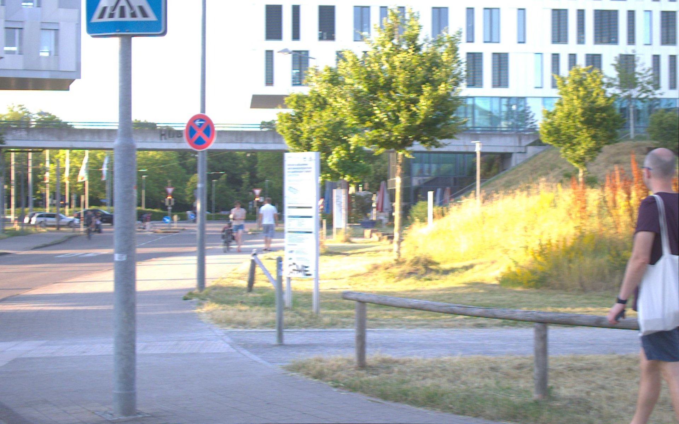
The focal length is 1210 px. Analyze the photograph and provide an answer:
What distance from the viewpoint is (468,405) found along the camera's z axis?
9.05 meters

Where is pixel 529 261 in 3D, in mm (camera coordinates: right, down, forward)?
(3563, 992, 22470)

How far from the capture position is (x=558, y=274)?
65.2ft

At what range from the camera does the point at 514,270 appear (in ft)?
75.5

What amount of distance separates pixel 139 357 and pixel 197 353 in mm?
597

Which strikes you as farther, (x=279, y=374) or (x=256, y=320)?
(x=256, y=320)

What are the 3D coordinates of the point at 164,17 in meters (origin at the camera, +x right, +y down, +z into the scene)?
(-1.22, -1.34, 8.57)

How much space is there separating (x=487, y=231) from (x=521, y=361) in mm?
18535

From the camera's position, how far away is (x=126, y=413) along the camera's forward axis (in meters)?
9.19

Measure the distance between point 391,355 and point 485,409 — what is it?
366cm

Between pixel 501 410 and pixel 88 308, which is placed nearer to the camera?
pixel 501 410

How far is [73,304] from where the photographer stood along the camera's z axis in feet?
62.3

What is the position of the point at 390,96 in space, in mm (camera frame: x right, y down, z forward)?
(1059, -2190, 24093)

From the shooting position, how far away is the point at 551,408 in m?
8.37

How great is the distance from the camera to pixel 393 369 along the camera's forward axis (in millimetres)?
10941

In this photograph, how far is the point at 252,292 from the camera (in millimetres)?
20939

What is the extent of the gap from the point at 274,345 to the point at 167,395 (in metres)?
3.34

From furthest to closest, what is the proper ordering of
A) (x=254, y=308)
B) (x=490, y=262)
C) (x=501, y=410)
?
(x=490, y=262) > (x=254, y=308) > (x=501, y=410)

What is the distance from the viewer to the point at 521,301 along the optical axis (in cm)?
1875

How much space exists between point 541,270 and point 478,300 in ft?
8.40

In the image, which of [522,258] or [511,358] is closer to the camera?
[511,358]

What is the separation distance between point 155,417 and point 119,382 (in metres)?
1.76

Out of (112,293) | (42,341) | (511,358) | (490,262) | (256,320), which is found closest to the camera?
(511,358)
